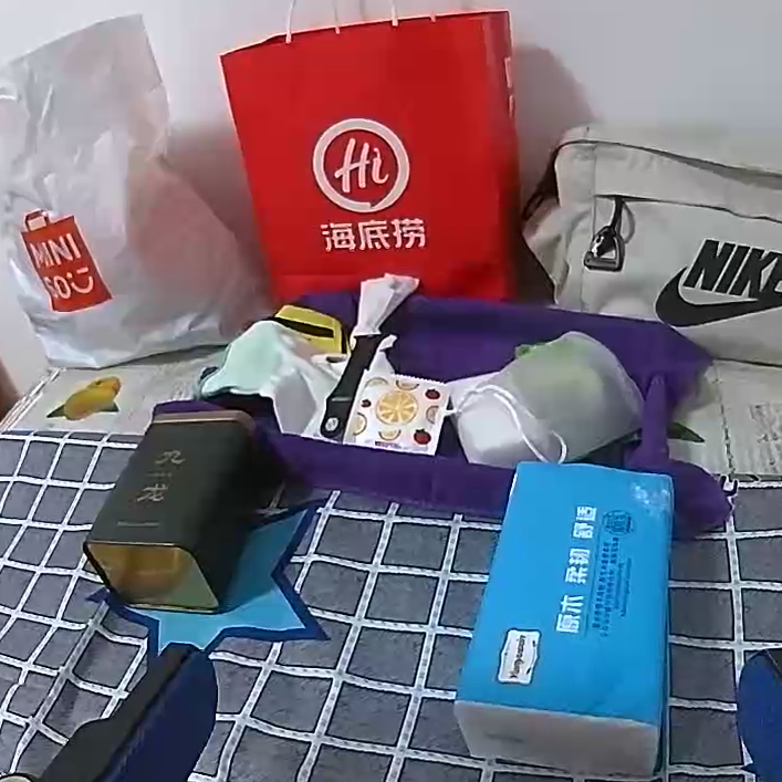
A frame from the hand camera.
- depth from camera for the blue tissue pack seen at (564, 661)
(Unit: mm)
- 280 mm.
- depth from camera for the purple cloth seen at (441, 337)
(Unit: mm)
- 585 mm.
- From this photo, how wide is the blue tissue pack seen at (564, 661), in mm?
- 85 mm.
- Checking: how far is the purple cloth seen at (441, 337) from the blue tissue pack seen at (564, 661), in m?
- 0.367 m.
